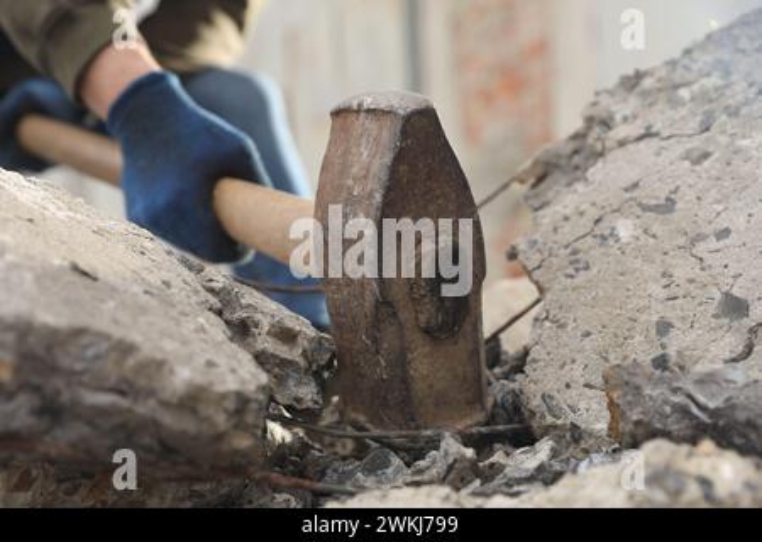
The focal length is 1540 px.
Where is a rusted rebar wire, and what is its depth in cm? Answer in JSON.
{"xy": [397, 432], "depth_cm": 76.2}
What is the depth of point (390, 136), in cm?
74.4
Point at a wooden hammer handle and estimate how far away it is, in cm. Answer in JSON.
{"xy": [231, 193], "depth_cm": 92.1}
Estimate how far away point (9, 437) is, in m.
0.62
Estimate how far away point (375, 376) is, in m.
0.77
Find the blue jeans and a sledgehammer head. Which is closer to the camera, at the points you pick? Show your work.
Blue jeans: pixel (278, 160), depth ≈ 115.2 cm
Sledgehammer head: pixel (403, 310), depth ≈ 75.7 cm
Depths: 75.7 < 115.2
Closer: sledgehammer head
